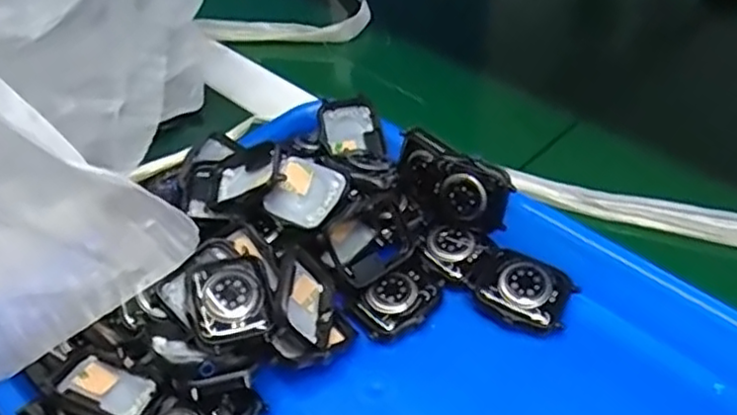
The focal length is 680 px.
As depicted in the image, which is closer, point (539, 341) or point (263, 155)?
point (539, 341)

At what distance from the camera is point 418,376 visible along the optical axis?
31.6 cm

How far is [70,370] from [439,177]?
0.198 meters

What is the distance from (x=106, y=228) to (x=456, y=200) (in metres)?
0.215

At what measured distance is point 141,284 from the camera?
30.7 cm

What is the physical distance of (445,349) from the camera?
323 mm

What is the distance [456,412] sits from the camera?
30.5 cm

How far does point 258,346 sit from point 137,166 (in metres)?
0.158

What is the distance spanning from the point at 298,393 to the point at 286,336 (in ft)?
0.087

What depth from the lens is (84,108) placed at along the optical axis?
0.407 metres

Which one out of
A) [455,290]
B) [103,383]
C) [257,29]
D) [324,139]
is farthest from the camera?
[257,29]

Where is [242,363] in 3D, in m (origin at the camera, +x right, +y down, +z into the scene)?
(-0.054, 0.067, 0.292)

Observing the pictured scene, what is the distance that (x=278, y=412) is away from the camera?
0.305 meters

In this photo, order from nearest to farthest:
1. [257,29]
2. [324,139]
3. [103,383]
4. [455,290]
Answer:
[103,383] → [455,290] → [324,139] → [257,29]

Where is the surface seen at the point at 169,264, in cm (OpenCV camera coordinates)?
(-9.1, 2.6, 31.2)

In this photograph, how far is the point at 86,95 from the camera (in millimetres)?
402

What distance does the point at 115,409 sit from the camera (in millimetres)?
290

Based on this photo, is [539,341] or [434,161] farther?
[434,161]

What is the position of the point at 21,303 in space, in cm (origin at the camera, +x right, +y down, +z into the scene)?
(-15.0, 4.2, 29.4)

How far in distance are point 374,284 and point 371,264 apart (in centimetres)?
1.1

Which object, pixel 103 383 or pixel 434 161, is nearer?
pixel 103 383

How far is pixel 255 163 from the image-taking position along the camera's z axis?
0.368 meters

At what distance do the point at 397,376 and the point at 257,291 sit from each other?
76mm
